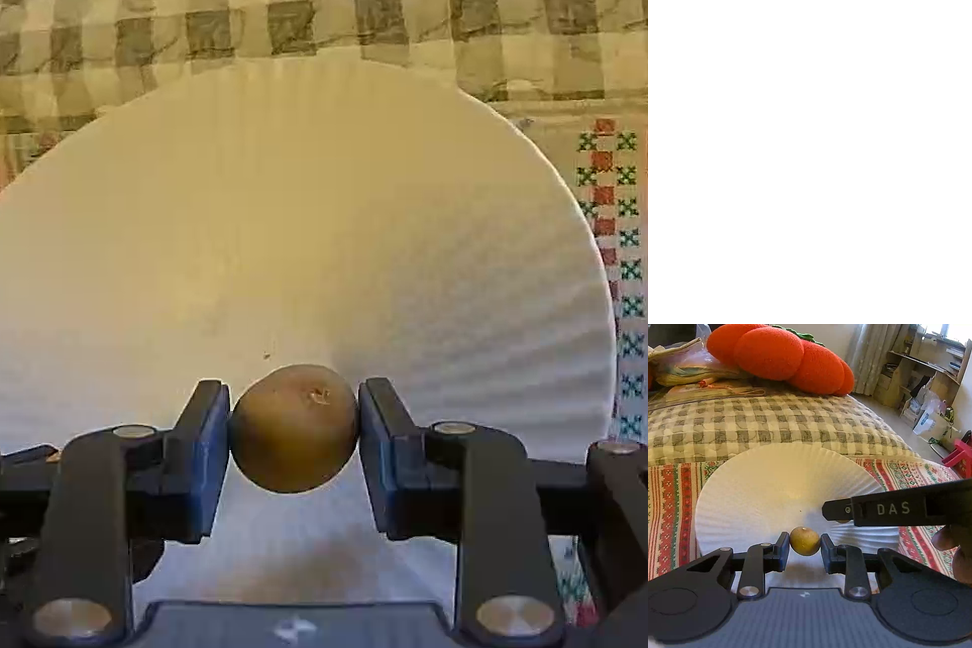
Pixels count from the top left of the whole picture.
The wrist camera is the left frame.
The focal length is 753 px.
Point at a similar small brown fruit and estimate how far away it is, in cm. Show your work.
Position in the image: (296, 429)
Edge pixels: (294, 365), (294, 493)
Apparent span = 493 - 365 = 128 px
True span ≈ 2.3 cm
Depth = focal length * true span / apparent span = 753 * 2.3 / 128 = 13.5 cm
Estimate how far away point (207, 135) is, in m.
0.246
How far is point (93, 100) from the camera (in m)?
0.273
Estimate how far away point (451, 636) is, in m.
0.055
